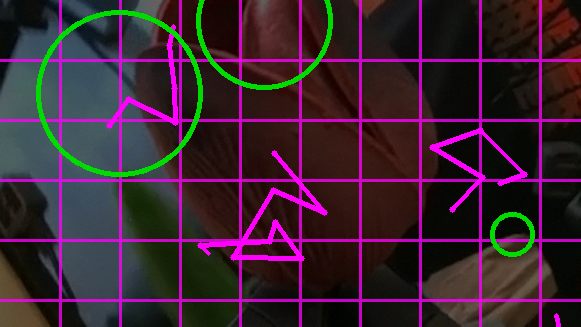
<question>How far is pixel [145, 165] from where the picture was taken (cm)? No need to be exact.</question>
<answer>About 239 centimeters.</answer>
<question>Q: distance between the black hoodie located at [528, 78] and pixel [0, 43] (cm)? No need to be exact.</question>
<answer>About 79 centimeters.</answer>
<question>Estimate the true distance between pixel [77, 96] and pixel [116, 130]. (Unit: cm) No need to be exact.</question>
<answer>About 28 centimeters.</answer>
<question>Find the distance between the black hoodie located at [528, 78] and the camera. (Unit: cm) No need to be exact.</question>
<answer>About 66 centimeters.</answer>
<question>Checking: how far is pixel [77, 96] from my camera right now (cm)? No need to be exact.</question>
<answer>About 255 centimeters.</answer>
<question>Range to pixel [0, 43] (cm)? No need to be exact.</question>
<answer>About 85 centimeters.</answer>
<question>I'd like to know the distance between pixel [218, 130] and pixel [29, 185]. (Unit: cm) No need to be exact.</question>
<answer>About 49 centimeters.</answer>
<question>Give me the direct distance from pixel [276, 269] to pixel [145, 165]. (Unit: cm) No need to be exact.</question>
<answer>About 240 centimeters.</answer>
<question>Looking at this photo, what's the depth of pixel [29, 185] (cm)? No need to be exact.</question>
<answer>About 51 centimeters.</answer>
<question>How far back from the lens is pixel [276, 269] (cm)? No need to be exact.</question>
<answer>About 9 centimeters.</answer>
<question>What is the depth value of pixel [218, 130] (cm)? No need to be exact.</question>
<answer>About 9 centimeters.</answer>
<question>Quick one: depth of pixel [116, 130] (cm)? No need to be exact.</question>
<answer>About 249 centimeters.</answer>
